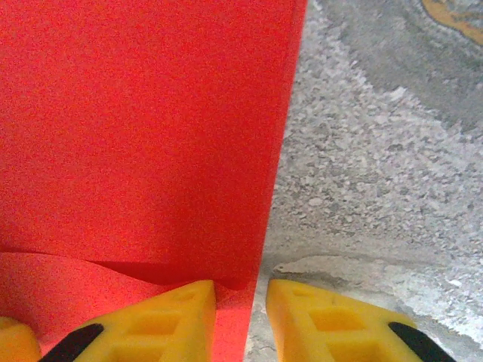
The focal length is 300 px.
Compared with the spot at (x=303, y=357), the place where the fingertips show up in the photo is higher.
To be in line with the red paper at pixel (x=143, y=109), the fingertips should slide 3 cm to the left.
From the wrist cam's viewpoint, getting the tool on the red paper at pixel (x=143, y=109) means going up.
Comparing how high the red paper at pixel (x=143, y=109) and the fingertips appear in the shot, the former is higher.
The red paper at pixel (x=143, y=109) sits 8 cm from the camera.
